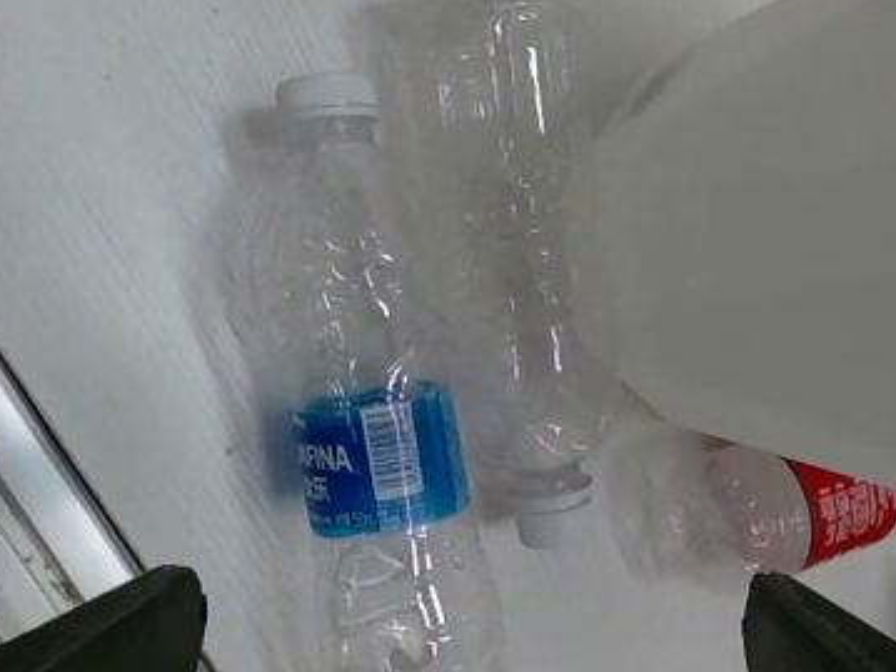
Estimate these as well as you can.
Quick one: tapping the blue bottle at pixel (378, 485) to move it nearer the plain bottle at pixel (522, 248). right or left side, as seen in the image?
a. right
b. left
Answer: b. left
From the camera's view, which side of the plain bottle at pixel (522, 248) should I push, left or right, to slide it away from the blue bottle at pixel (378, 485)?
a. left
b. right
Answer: a. left
